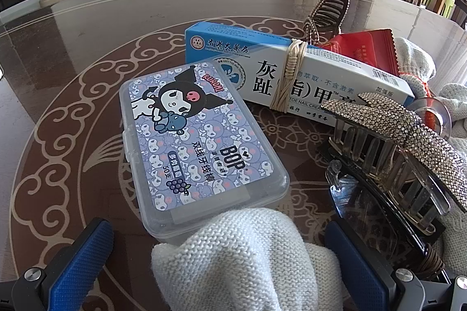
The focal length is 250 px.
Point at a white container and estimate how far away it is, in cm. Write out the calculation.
Position in the image: (199, 155)
Edges: (132, 171), (254, 118)
Apparent span = sqrt((254 - 132)^2 + (171 - 118)^2) = 133 px
Physical span ≈ 6.6 cm
Distance = focal length * physical span / apparent span = 250 * 6.6 / 133 = 12.4 cm
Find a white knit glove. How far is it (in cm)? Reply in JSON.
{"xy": [261, 294], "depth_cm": 6.9}
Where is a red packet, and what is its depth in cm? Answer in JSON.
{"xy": [372, 48], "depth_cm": 14.7}
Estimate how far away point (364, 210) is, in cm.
12.2
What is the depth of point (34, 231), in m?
0.11
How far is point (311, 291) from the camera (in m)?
0.07
